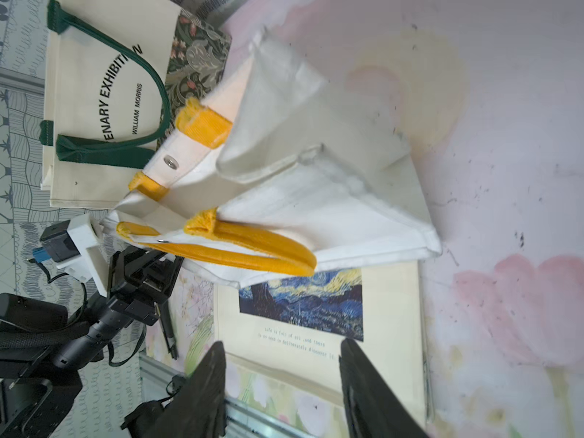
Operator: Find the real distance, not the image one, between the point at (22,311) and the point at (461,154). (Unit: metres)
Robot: Just about 0.496 metres.
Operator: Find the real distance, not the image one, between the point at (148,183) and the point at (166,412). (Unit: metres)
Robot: Just about 0.277 metres.
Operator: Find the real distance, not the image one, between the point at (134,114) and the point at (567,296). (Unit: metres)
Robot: Just about 0.604 metres.
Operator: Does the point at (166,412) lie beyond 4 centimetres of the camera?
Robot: yes
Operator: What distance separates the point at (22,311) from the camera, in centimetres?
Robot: The point at (22,311) sits about 24.9 centimetres away.
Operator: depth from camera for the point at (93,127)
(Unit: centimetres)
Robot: I'd estimate 38.2 centimetres.
